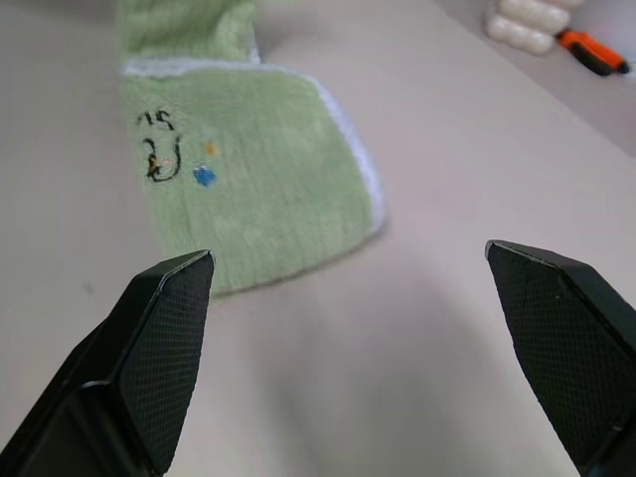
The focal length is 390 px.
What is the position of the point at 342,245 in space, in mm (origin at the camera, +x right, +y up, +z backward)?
(15, -4, -212)

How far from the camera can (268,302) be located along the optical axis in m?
0.186

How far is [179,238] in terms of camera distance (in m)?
0.197

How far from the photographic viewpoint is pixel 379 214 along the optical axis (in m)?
0.233

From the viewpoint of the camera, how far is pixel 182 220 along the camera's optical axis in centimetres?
20.2

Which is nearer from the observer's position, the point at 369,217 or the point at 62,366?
the point at 62,366

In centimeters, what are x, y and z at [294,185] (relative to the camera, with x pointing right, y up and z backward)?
(-1.2, 3.1, -22.8)

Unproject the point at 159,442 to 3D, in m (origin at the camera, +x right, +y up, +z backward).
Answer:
(-0.027, -0.035, -0.067)

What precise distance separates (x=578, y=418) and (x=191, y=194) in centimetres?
18.9

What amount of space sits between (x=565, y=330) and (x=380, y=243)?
0.491 feet

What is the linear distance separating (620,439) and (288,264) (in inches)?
5.95

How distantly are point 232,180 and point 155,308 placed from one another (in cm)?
15.8

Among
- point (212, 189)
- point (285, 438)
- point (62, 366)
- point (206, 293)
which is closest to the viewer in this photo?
point (62, 366)

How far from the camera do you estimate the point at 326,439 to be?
155 millimetres

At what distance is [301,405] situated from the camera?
0.160 m

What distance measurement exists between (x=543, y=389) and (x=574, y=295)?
2.2cm

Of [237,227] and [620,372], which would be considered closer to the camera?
[620,372]

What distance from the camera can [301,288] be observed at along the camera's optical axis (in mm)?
194

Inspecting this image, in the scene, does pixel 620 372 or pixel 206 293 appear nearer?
pixel 620 372

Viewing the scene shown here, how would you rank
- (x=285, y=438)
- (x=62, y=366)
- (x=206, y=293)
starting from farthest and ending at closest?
(x=285, y=438) → (x=206, y=293) → (x=62, y=366)

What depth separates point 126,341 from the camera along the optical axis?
6.1 cm

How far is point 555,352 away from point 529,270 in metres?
0.018

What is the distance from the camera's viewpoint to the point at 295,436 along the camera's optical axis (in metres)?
0.153
